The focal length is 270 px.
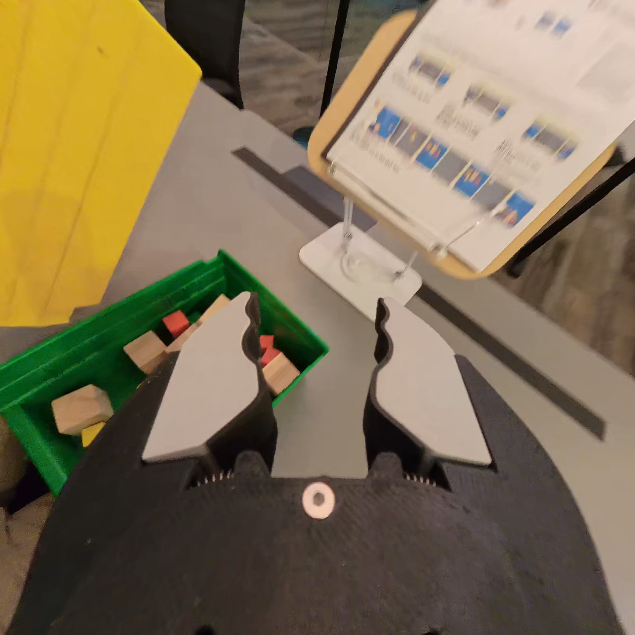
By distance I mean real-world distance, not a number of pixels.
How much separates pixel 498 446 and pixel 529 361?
0.58 metres

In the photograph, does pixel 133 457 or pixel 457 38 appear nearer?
pixel 133 457

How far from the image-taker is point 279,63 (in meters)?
2.59

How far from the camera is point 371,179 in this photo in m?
0.39

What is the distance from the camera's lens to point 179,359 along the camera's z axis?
0.280 ft

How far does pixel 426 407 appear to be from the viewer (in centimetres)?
7.2

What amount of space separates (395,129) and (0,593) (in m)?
0.70

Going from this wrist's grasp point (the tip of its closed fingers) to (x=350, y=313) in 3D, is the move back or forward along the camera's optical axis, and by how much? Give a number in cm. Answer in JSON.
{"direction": "forward", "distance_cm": 34.4}

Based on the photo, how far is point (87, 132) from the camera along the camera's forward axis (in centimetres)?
19.0

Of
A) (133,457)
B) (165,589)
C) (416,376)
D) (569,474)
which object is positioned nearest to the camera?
(165,589)

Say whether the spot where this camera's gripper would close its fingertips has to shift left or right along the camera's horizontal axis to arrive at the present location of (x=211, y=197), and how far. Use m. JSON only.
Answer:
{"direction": "left", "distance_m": 0.227}

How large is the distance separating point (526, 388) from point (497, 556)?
56.5cm

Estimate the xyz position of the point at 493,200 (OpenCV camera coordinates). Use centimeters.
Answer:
(22.6, -15.0, 34.1)

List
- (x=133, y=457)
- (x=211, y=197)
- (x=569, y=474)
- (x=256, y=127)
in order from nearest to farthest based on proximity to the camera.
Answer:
(x=133, y=457) → (x=569, y=474) → (x=211, y=197) → (x=256, y=127)

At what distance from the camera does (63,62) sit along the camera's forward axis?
163mm

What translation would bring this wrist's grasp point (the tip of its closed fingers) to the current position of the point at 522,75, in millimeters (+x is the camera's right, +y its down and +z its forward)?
(249, -285, 181)

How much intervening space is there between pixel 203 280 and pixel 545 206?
1.487ft

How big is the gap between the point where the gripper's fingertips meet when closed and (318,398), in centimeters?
28.8

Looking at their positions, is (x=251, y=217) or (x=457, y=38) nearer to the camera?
(x=457, y=38)

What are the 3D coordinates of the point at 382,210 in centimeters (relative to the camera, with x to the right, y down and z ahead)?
(9.0, -14.9, 37.0)

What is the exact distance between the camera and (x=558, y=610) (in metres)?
0.04

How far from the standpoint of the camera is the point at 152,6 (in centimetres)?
267.4

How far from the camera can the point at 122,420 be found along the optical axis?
2.64 inches

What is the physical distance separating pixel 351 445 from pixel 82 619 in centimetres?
37.5

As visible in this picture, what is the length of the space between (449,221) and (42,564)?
1.379 feet

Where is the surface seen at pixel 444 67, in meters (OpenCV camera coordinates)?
(0.167, -0.327, 0.349)

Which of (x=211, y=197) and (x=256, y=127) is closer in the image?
(x=211, y=197)
